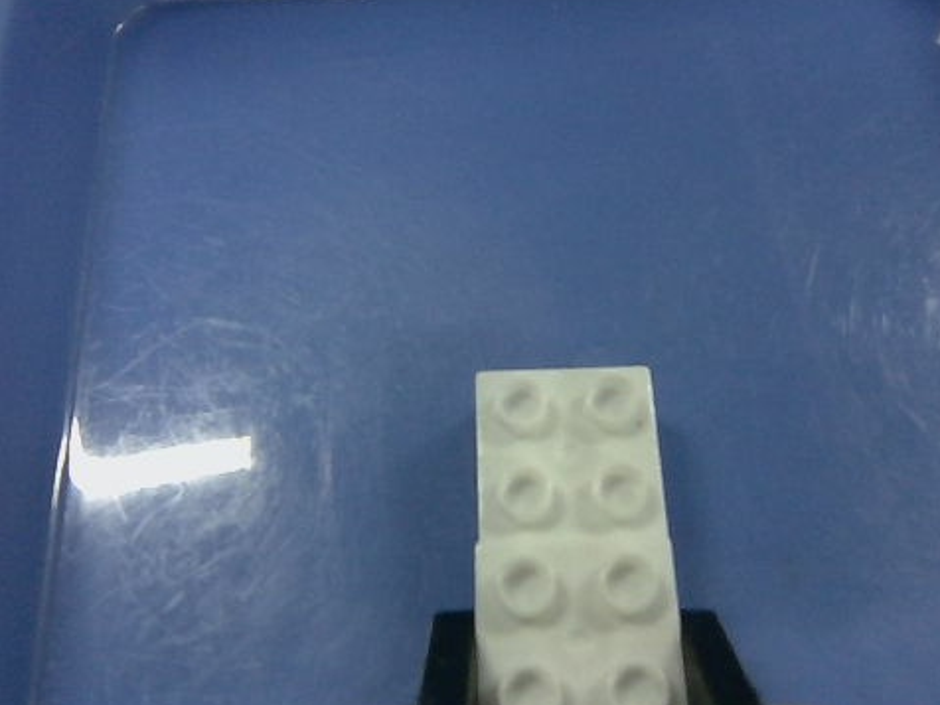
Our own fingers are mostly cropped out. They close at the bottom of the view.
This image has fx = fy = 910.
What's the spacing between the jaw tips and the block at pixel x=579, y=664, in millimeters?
21 mm

